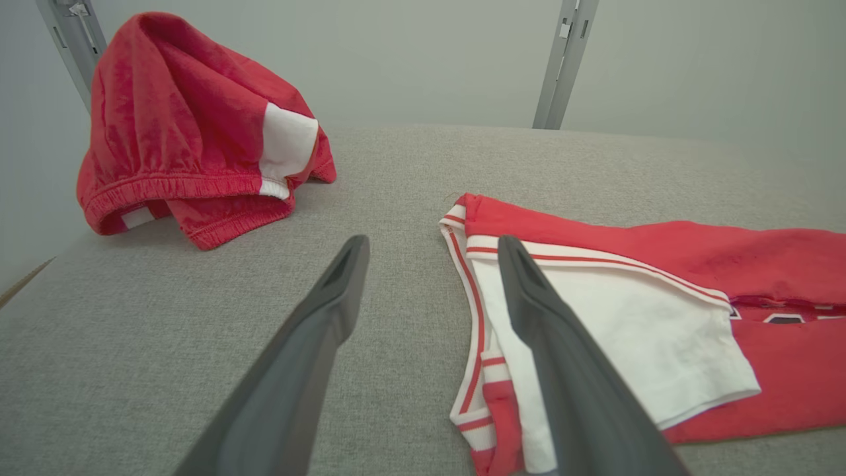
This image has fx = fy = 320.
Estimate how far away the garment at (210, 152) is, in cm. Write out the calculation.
Actual size ≈ 14.2 cm
Opposite edges: (196, 245), (226, 48)
Size in the image = √((226 − 196)² + (245 − 48)²) = 199 px
Distance = focal length × actual size ÷ size in the image = 320 × 14.2 ÷ 199 = 22.8 cm
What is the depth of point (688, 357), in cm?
17.4
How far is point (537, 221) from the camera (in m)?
0.235
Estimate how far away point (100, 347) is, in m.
0.185
